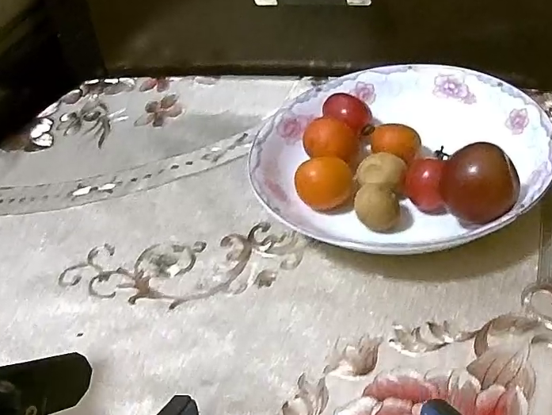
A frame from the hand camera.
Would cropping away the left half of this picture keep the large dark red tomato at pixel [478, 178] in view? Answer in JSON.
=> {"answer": "yes"}
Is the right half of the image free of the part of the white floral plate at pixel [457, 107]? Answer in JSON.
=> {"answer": "no"}
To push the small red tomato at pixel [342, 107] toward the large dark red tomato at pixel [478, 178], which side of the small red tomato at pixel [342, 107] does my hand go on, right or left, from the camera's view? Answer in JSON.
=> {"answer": "left"}
